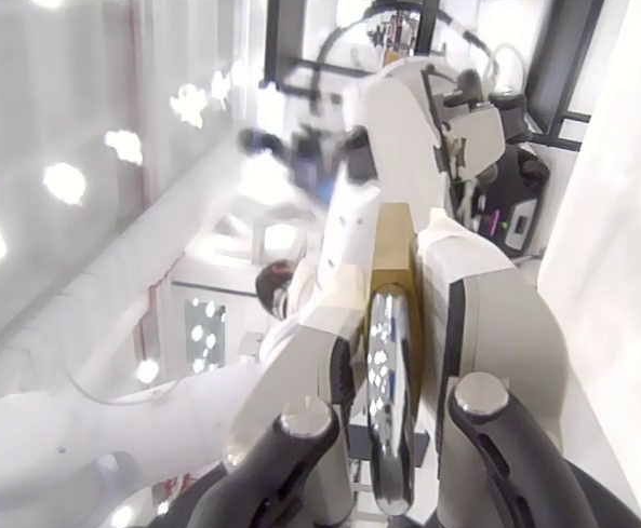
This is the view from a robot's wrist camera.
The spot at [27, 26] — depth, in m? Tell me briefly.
Looking through the camera, the spot at [27, 26] is about 4.06 meters away.

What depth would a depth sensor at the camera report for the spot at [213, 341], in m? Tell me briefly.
The spot at [213, 341] sits 5.90 meters from the camera.

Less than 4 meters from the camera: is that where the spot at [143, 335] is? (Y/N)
N

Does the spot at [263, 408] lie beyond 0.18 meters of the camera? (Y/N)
N

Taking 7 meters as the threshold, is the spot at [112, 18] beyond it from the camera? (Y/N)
N

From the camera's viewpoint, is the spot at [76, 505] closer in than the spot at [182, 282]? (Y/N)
Y

